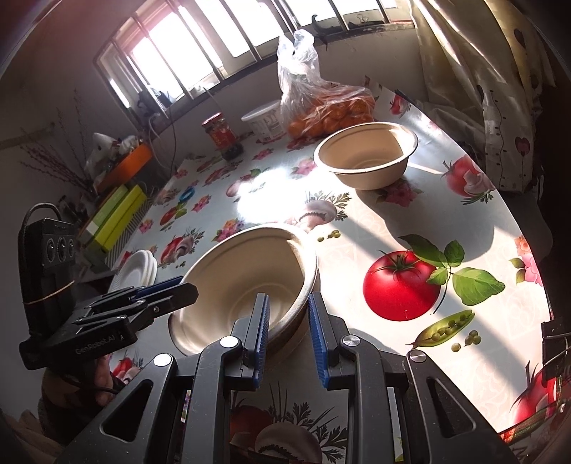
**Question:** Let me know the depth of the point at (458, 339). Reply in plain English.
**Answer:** That's 4.4 inches.

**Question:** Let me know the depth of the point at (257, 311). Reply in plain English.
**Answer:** That's 4.0 inches.

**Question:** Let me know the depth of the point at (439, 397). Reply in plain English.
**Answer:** That's 1.7 inches.

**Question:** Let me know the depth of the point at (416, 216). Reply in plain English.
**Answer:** That's 7.9 inches.

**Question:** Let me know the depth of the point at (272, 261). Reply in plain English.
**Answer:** That's 7.9 inches.

